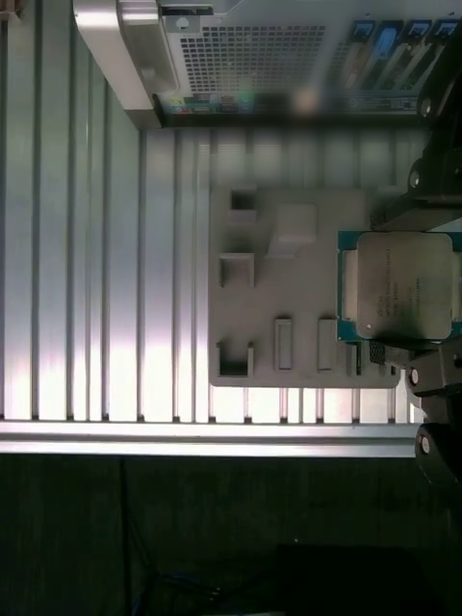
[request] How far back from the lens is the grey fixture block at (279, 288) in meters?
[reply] 0.416 m
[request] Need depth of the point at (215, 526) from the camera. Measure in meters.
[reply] 1.258 m
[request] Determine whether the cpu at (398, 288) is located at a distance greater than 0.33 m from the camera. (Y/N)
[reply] N
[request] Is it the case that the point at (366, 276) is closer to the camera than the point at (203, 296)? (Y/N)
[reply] Y
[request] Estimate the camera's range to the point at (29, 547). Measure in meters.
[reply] 1.274 m
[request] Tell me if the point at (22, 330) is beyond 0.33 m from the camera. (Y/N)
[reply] Y
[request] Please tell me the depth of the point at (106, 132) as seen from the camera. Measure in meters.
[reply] 0.424 m
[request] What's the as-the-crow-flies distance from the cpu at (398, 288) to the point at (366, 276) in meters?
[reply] 0.013 m
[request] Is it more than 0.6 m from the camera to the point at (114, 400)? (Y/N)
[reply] N
